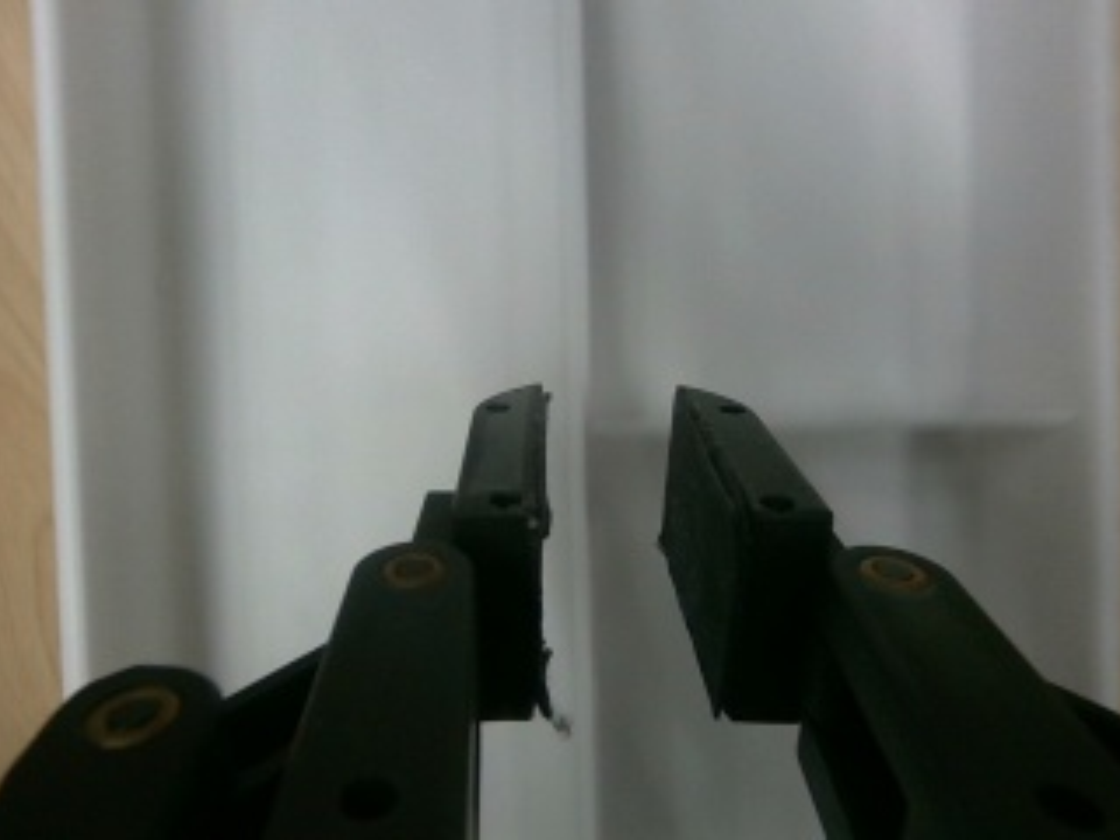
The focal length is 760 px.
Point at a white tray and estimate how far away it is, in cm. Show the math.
Location: (404, 208)
Edge pixels: (54, 419), (1114, 419)
Size in the image = 1114 - 54 = 1060 px
True size: about 19.5 cm
Distance from the camera = focal length * true size / size in the image = 760 * 19.5 / 1060 = 14.0 cm
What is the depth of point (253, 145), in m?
0.14
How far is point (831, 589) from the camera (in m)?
0.07
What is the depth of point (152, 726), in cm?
5.6
